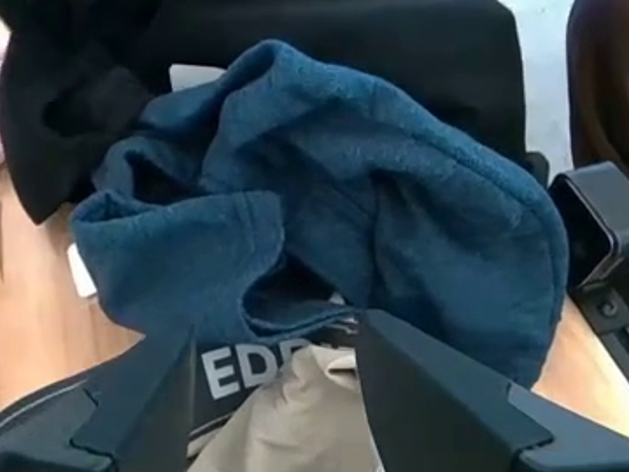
Q1. What's the depth to the spot at column 95, row 69? Spell it out.
A1. Two hundred eighty-three millimetres

Q2. Find a beige garment and give the pixel.
A2. column 279, row 444

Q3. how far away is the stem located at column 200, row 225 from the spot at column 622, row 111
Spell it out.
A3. Can't see any stem

